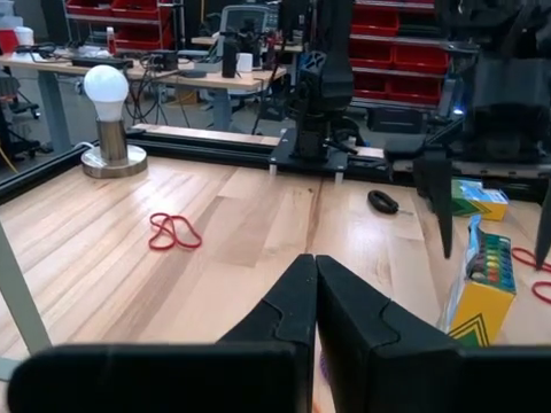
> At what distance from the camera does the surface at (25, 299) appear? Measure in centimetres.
~22.2 centimetres
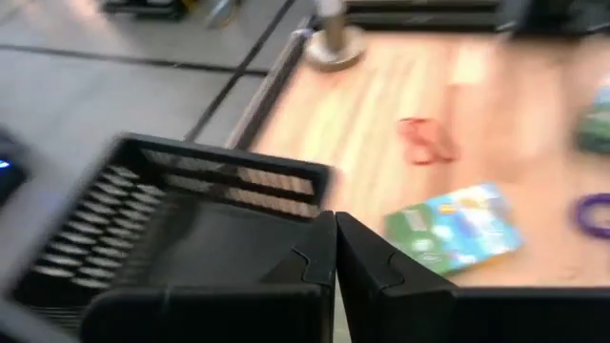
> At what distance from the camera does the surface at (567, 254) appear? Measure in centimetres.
~29.0 centimetres
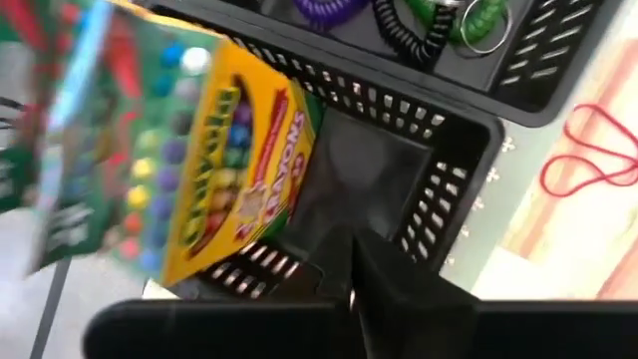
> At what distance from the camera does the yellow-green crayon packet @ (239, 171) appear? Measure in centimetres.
~11.5 centimetres
